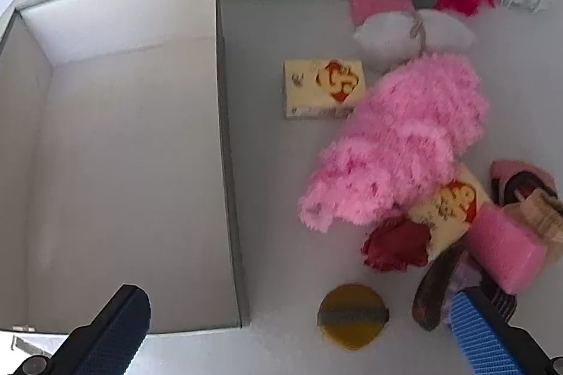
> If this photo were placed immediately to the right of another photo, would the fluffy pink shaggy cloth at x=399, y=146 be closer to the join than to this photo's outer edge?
no
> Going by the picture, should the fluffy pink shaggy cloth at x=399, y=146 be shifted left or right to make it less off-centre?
left
